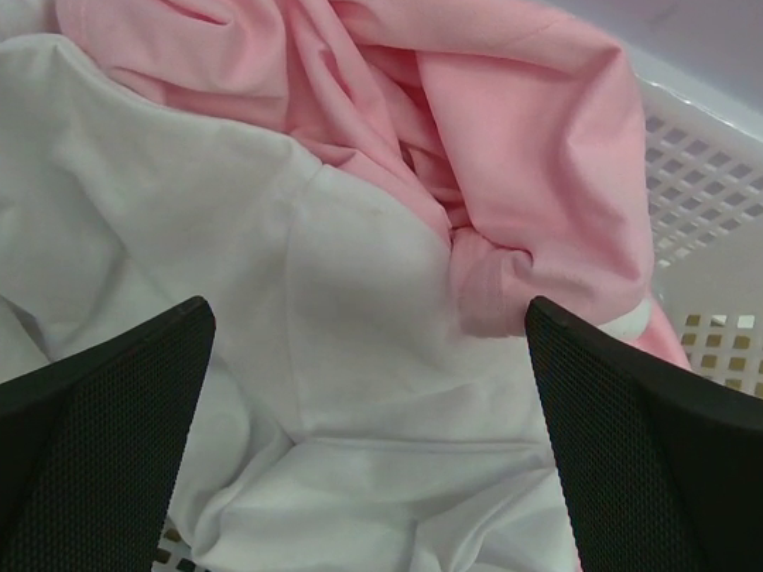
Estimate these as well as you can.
(1) Would 6.2 cm of travel straight ahead put the fingertips short of the basket at pixel (732, 198)? Write 1 for yes and 0 for no.
Solution: 1
(2) In the wrist camera image, does the white shirt at pixel (216, 221) need to be moved right or left to be at the basket at pixel (732, 198)?
Solution: right
(3) Does a forward move of 8 cm leave the gripper's fingertips short of the white shirt at pixel (216, 221)? Write 1 for yes and 0 for no.
Solution: 0
